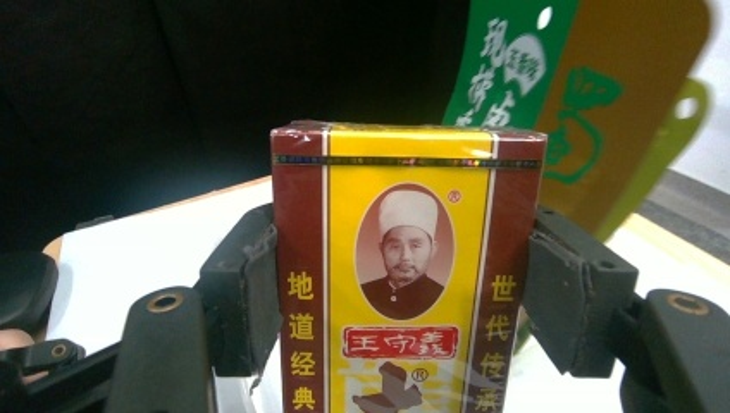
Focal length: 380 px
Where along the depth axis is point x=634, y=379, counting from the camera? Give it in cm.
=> 6.4 cm
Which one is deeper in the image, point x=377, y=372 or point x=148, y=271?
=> point x=148, y=271
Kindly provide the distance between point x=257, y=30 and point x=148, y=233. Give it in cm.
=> 87.8 cm
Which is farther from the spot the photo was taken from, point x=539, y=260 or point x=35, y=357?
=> point x=35, y=357
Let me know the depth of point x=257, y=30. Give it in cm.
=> 107.8 cm
